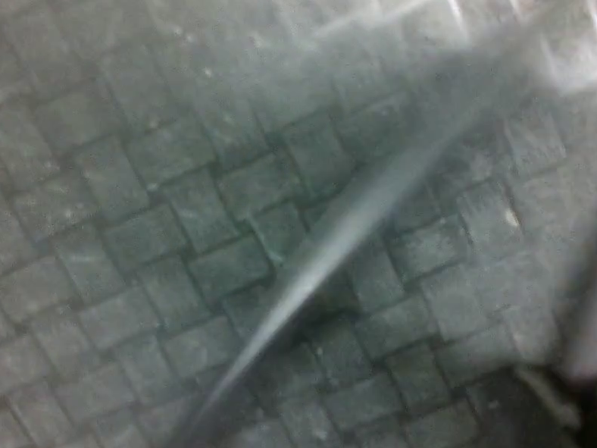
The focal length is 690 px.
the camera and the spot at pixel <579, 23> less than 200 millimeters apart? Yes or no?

Yes.

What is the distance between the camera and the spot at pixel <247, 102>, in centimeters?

Roughly 10.8 centimeters from the viewpoint.

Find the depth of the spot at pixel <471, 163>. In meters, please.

Its depth is about 0.110 meters.

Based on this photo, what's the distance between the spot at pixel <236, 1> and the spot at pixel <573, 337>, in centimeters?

I get 7.8 centimeters.

